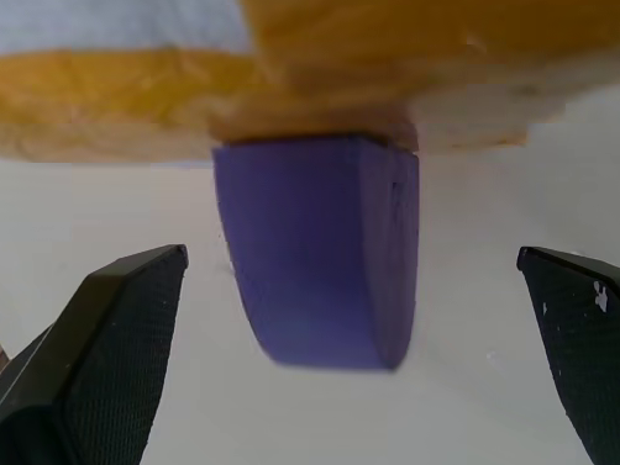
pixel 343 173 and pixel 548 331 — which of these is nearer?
pixel 343 173

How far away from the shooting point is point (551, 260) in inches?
3.62

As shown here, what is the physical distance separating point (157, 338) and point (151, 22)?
5.2cm

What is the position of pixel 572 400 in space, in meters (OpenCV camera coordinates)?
(0.046, 0.030, 0.085)

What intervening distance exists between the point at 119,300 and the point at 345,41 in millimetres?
49

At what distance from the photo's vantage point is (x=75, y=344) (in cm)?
6.4

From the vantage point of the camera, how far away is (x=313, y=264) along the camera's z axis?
0.247 ft

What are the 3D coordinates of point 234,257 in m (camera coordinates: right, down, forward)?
(-0.012, 0.004, 0.079)

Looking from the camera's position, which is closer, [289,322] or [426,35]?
[426,35]

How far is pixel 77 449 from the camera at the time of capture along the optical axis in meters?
0.06

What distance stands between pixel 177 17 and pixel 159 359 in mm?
57

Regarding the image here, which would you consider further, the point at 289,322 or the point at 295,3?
the point at 289,322

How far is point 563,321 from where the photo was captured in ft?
0.29

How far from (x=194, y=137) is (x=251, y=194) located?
13 mm

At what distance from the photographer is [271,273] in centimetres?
7.9

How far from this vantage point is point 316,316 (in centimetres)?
8.0

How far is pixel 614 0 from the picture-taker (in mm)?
84

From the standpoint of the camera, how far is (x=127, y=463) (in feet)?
0.24

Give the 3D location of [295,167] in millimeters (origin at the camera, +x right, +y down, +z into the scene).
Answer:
(-2, -9, 69)

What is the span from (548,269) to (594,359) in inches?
0.78

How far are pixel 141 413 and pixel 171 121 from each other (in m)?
0.05
